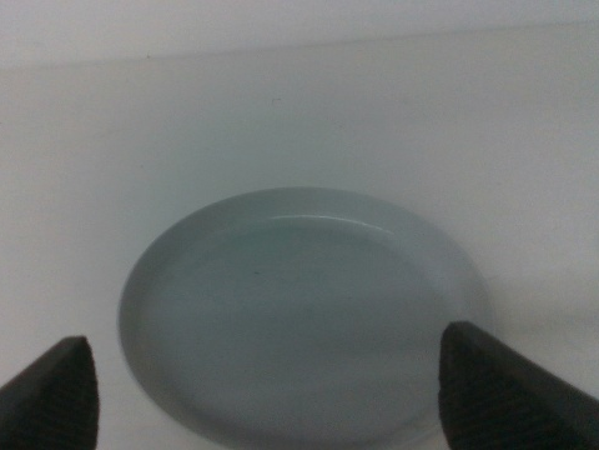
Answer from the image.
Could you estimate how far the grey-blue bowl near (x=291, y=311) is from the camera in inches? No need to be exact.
12 inches.

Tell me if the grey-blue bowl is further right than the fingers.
Yes.

